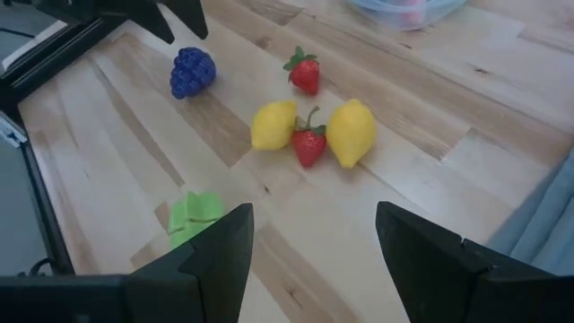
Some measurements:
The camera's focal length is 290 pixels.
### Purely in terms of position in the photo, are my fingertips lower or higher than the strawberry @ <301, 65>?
Lower

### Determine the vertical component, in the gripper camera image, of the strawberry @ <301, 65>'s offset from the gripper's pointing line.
Up 0.04m

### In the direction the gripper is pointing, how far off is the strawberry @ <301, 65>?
Approximately 0.22m

